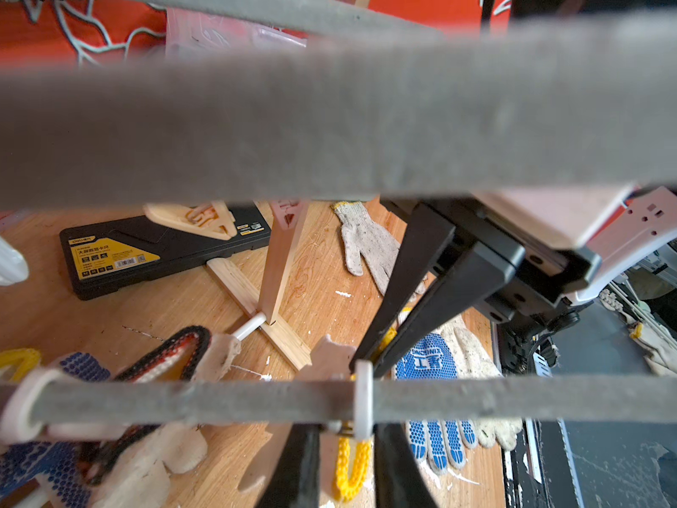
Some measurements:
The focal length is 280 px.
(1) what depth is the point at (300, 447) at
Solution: 71 mm
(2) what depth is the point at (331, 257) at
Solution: 518 mm
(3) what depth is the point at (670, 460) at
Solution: 525 mm
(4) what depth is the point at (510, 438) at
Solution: 425 mm
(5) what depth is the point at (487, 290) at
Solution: 120 mm
